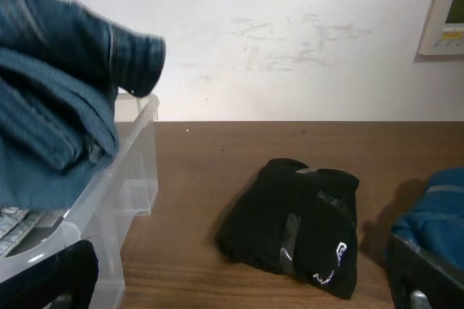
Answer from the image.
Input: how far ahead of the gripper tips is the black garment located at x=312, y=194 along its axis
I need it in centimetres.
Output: 19.1
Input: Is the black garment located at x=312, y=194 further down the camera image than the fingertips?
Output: no
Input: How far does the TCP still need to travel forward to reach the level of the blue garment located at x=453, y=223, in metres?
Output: 0.144
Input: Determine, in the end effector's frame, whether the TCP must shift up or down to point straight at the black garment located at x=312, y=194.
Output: down
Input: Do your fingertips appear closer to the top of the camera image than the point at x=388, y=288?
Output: yes
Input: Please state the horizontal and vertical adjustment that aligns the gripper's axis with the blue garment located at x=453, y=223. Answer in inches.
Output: 8.5 to the right and 4.0 down
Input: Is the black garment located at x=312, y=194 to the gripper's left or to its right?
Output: right
